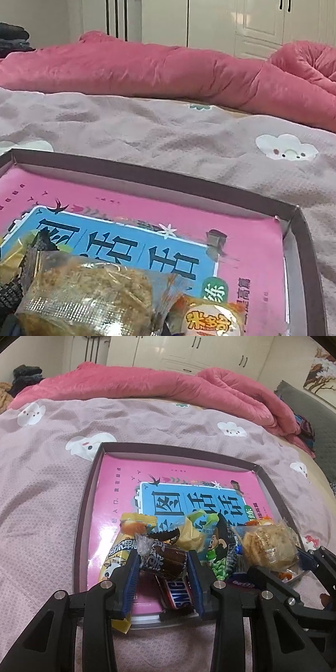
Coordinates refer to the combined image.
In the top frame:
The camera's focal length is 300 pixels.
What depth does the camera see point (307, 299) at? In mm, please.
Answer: ~181 millimetres
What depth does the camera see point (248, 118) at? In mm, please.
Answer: ~476 millimetres
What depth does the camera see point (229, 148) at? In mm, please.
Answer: ~389 millimetres
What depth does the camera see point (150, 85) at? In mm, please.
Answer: ~655 millimetres
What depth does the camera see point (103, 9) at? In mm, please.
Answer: ~2969 millimetres
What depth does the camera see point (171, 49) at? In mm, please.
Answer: ~753 millimetres
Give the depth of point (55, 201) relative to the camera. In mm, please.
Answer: ~262 millimetres
